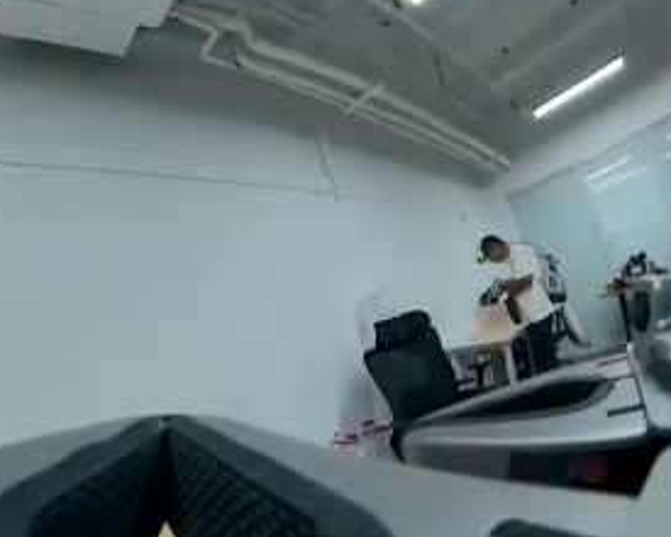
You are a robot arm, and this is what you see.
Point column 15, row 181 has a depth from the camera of 42.8 in.
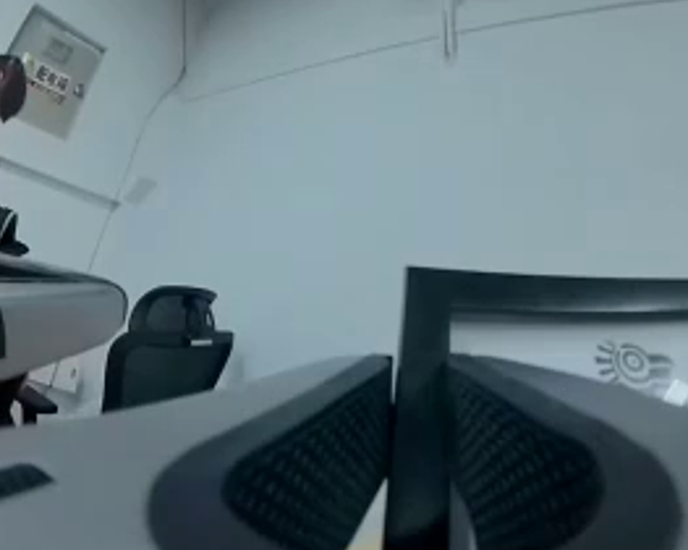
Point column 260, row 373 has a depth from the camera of 52.8 in.
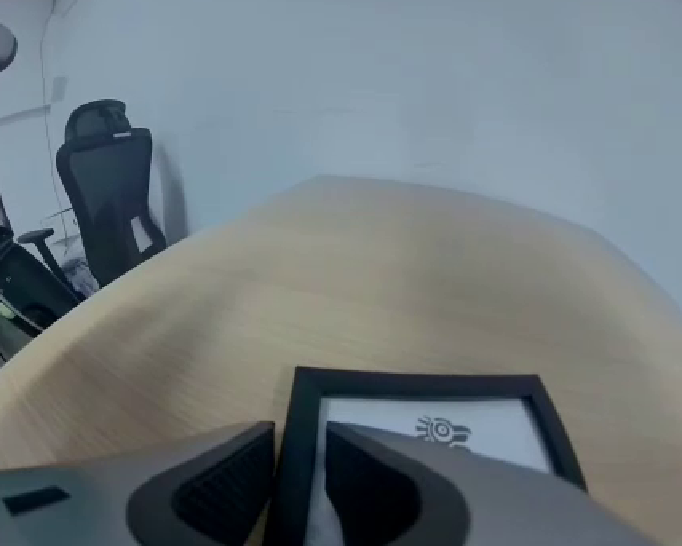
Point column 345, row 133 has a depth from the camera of 28.8 in.
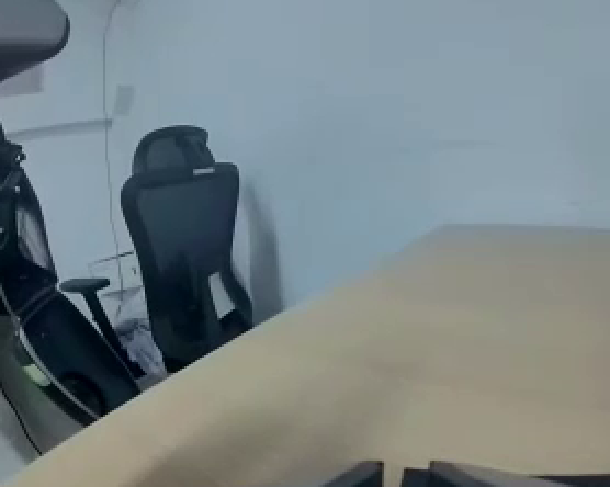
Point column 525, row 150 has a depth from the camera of 25.8 in.
